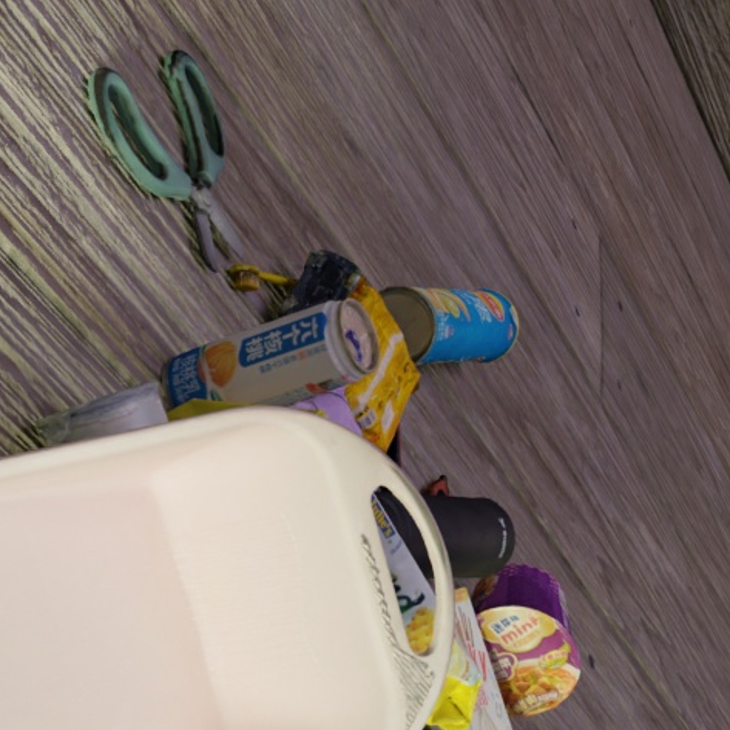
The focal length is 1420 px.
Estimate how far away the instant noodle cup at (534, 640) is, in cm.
122.4
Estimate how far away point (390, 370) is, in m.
1.104
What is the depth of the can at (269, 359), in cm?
90.5
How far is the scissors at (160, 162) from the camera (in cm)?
99.3
